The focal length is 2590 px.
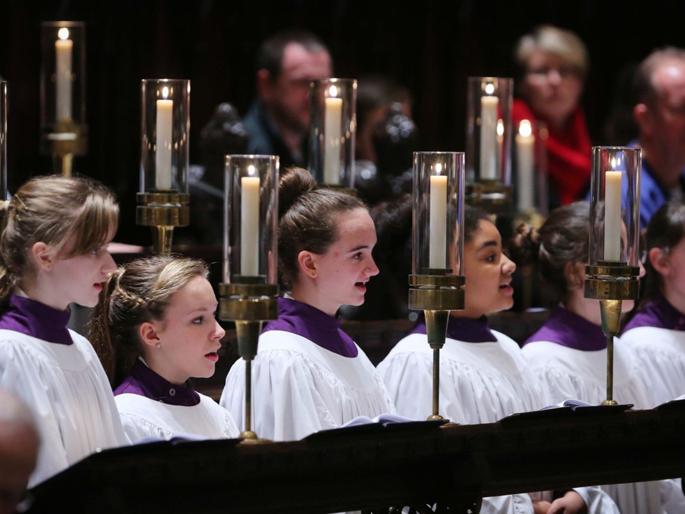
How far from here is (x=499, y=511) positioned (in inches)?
286

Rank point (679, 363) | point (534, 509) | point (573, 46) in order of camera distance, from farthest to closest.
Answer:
point (573, 46) > point (679, 363) > point (534, 509)

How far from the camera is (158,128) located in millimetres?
7867

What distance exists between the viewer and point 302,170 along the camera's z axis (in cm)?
741

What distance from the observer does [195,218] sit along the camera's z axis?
11461 millimetres

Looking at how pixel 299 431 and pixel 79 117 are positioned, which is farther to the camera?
pixel 79 117

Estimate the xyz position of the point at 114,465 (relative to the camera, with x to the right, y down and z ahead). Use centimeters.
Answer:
(-46, 42, 520)

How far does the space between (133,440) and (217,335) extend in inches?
14.6

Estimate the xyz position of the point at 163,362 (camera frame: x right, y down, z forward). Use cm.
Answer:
(-45, 27, 659)

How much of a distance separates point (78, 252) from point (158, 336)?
0.61 meters

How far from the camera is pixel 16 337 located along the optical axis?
592cm

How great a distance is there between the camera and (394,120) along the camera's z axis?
504 inches

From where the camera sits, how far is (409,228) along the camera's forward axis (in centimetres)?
816

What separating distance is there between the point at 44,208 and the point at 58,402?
17.9 inches

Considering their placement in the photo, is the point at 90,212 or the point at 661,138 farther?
the point at 661,138

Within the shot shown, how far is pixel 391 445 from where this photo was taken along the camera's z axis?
229 inches

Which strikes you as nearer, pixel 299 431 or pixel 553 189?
pixel 299 431

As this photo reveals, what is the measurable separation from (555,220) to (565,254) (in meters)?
0.15

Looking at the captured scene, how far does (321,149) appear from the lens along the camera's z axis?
8.96 metres

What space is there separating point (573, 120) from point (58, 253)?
28.6ft

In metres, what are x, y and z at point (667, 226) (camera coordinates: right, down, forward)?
(1.14, -0.11, 9.08)

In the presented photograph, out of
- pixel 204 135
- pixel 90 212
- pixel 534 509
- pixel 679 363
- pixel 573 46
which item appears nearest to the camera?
pixel 90 212

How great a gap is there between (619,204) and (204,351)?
1186 mm
